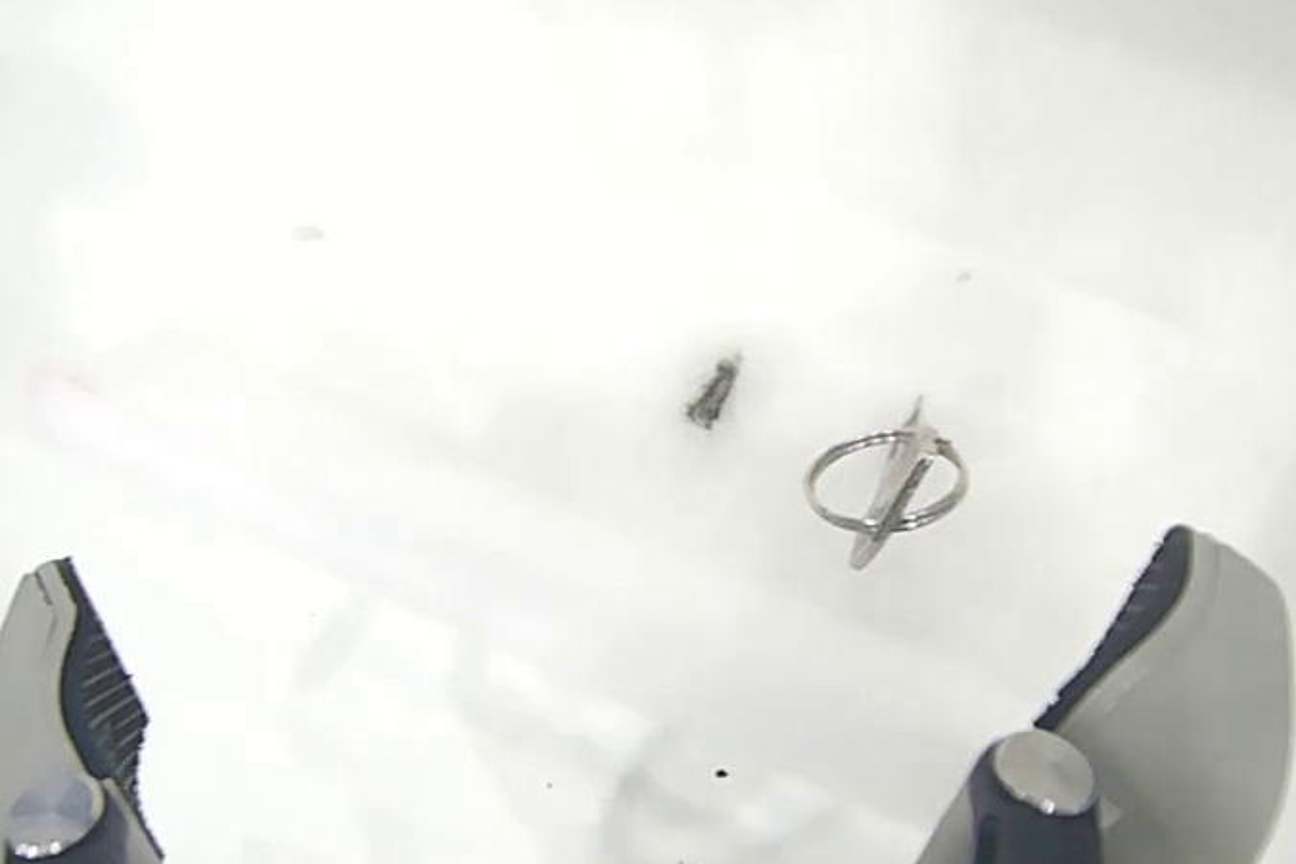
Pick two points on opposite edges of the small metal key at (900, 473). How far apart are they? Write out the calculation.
Real size: about 2.8 cm
Opposite edges: (824, 521), (952, 441)
Size in the image = sqrt((952 - 824)^2 + (521 - 441)^2) = 151 px
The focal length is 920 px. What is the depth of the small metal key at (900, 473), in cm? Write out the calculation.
Distance from the camera = focal length * real size / size in the image = 920 * 2.8 / 151 = 17.1 cm
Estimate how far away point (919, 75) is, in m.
0.149
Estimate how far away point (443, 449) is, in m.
0.201
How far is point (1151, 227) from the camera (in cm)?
14.5
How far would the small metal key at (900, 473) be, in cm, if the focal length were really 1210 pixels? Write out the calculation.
Distance from the camera = focal length * real size / size in the image = 1210 * 2.8 / 151 = 22.4 cm
